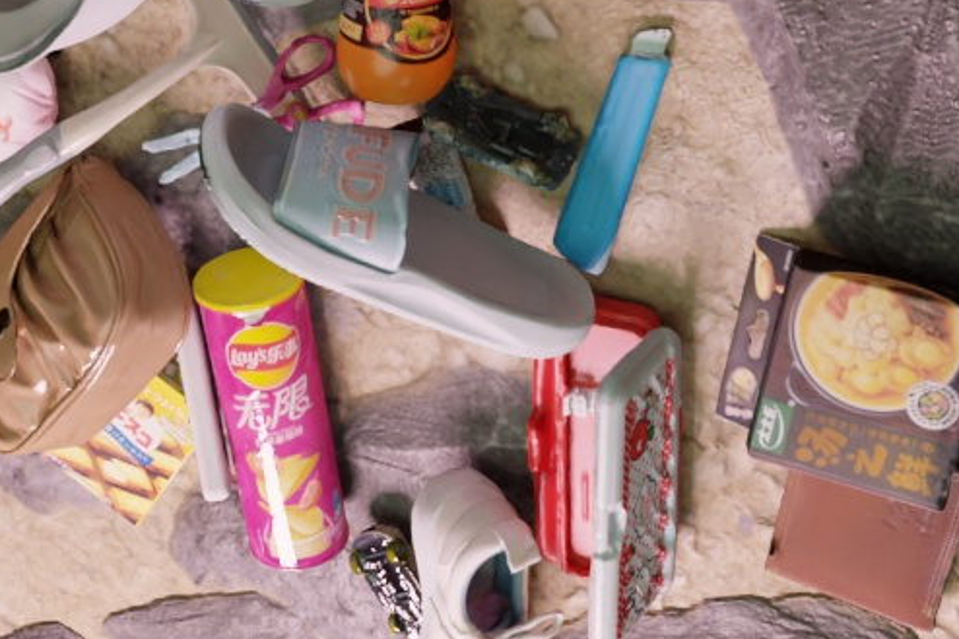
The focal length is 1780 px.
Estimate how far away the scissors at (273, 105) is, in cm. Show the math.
Edges: (160, 176), (364, 112)
Physical size across the line of sight ≈ 12.5 cm
Size in pixels = √((364 - 160)² + (176 - 112)²) = 214 px
Depth = focal length · physical size / size in pixels = 1780 · 12.5 / 214 = 104.0 cm
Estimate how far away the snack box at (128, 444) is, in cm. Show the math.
Edges: (48, 460), (177, 365)
Physical size across the line of sight ≈ 11.3 cm
Size in pixels = √((177 - 48)² + (460 - 365)²) = 160 px
Depth = focal length · physical size / size in pixels = 1780 · 11.3 / 160 = 125.7 cm
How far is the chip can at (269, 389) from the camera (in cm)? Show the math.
Edges: (241, 248), (298, 570)
Physical size across the line of sight ≈ 21.3 cm
Size in pixels = √((298 - 241)² + (570 - 248)²) = 327 px
Depth = focal length · physical size / size in pixels = 1780 · 21.3 / 327 = 115.9 cm
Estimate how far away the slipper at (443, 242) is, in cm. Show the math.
Edges: (182, 148), (581, 342)
Physical size across the line of sight ≈ 24.6 cm
Size in pixels = √((581 - 182)² + (342 - 148)²) = 444 px
Depth = focal length · physical size / size in pixels = 1780 · 24.6 / 444 = 98.6 cm
